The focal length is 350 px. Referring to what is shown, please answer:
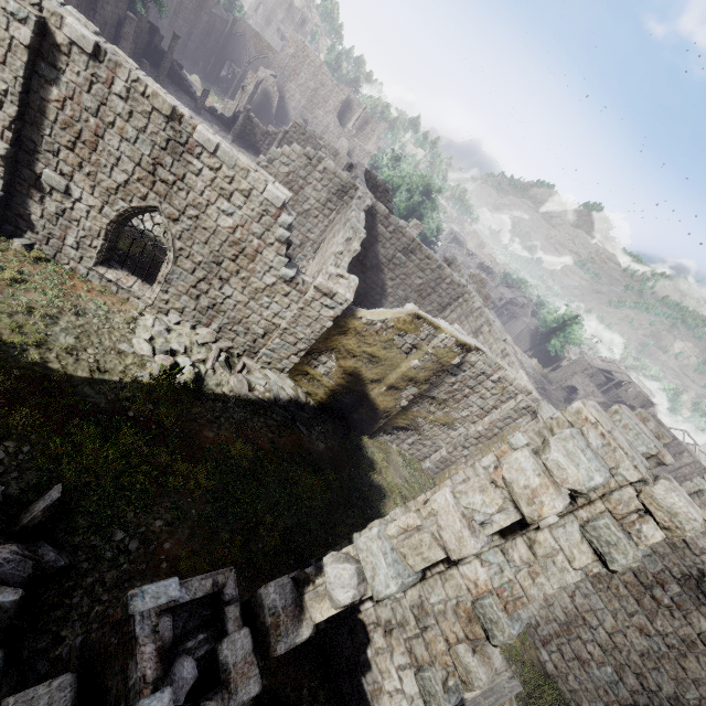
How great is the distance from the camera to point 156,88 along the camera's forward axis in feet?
29.4

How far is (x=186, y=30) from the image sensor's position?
49.1 meters

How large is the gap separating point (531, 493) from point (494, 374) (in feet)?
35.1

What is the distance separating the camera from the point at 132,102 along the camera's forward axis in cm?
913

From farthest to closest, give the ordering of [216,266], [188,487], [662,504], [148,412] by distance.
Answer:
[216,266] > [148,412] > [188,487] > [662,504]

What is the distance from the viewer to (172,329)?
40.7 feet

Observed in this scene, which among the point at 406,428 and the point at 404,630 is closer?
the point at 404,630

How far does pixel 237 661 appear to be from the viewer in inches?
159

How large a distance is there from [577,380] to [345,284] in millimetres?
60278

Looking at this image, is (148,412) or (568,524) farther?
(148,412)

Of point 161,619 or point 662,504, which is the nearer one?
point 161,619

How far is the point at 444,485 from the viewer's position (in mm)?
6793

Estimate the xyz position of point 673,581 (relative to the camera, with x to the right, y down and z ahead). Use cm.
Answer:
(1019, 728, 1123)

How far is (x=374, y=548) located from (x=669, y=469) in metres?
54.1

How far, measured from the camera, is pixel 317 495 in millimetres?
11461

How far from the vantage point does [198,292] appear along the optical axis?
12266 mm

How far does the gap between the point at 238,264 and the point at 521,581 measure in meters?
11.0

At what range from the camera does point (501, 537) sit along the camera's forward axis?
237 inches

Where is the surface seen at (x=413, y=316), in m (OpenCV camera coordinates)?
(2.14, -1.32, 12.57)

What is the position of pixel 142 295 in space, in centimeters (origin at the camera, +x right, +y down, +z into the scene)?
(-738, -203, 1239)

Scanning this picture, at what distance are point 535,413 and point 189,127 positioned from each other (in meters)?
15.8

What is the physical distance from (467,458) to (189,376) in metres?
12.5

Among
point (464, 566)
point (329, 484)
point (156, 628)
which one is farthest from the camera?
point (329, 484)
